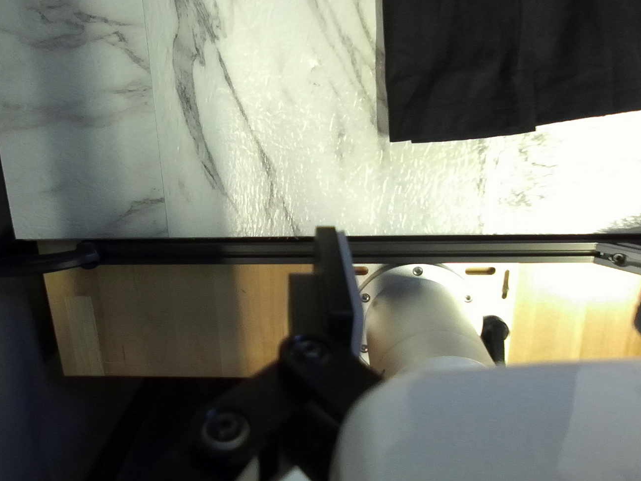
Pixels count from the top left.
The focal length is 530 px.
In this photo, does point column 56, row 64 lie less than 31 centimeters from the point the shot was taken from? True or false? False
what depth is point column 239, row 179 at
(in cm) Roughly 49.4 centimeters.
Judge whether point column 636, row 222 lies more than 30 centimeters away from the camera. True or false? True
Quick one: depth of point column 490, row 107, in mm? 457 millimeters.
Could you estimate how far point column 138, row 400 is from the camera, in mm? Maybe 837 millimeters.
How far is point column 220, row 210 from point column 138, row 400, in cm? 48.2 centimeters
